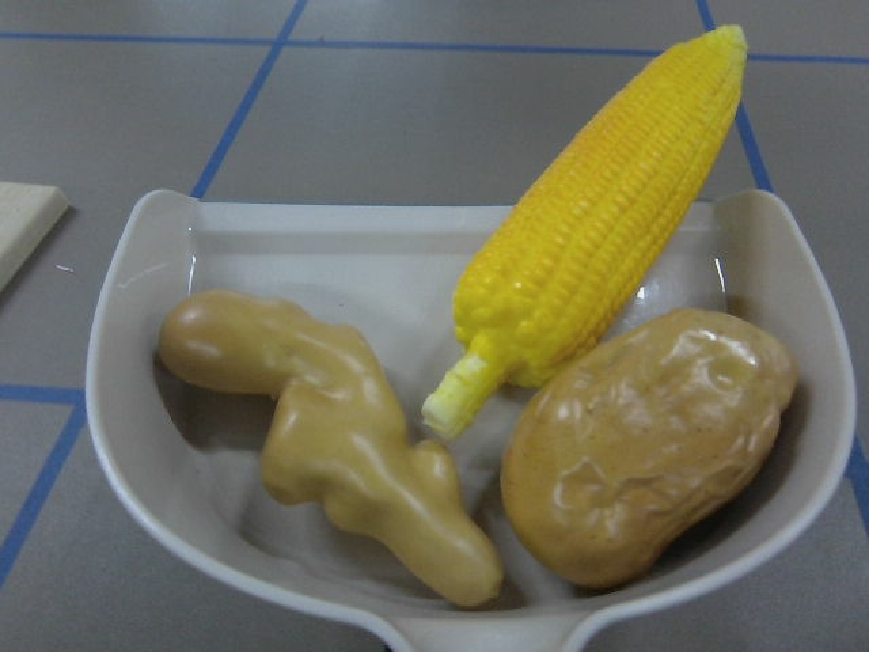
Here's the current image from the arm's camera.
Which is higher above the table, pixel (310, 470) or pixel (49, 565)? pixel (310, 470)
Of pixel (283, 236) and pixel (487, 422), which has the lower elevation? pixel (487, 422)
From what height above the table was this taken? ~24.6 centimetres
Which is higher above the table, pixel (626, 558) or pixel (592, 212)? pixel (592, 212)
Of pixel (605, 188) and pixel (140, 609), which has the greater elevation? pixel (605, 188)
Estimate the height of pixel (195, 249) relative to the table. ~6.8 centimetres
